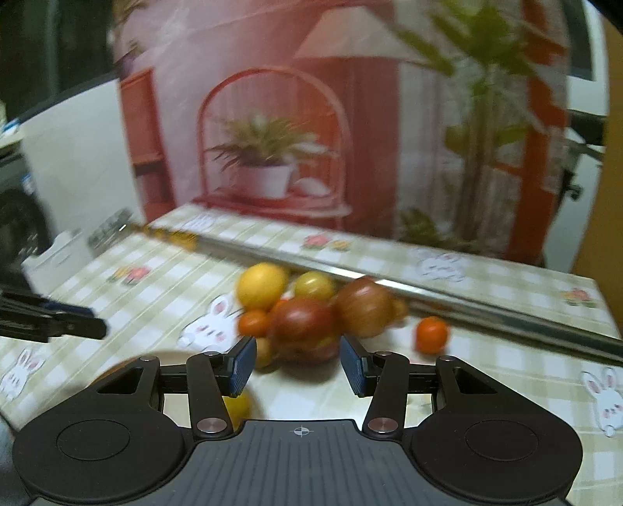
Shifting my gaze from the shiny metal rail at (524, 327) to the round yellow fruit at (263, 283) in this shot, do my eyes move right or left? left
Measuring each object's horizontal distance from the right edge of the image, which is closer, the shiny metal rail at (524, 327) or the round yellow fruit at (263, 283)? the shiny metal rail
